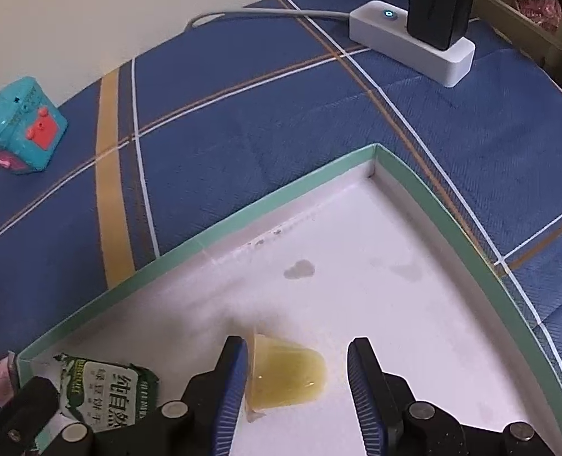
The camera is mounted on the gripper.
Of pixel (73, 311) and pixel (469, 271), the more remote from the camera is pixel (73, 311).
Of pixel (414, 125) and pixel (159, 31), the more remote from the camera is pixel (159, 31).
Of pixel (149, 430) and pixel (11, 302), the more remote from the camera is pixel (11, 302).
Measured in 3D, the distance from pixel (159, 31) to pixel (73, 311) is 31.8 cm.
By my estimate, pixel (30, 374) is 17.7 cm from the camera.
